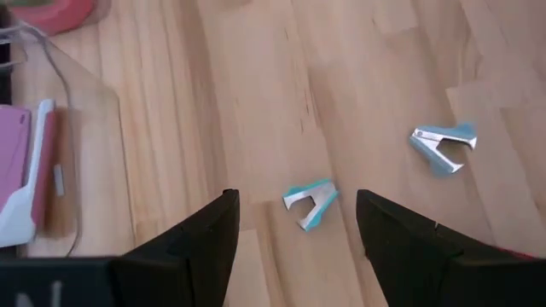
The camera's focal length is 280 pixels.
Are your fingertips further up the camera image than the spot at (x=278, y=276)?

yes

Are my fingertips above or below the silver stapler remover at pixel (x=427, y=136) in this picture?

below

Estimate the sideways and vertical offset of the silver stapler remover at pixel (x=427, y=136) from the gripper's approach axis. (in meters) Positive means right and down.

[0.14, 0.02]

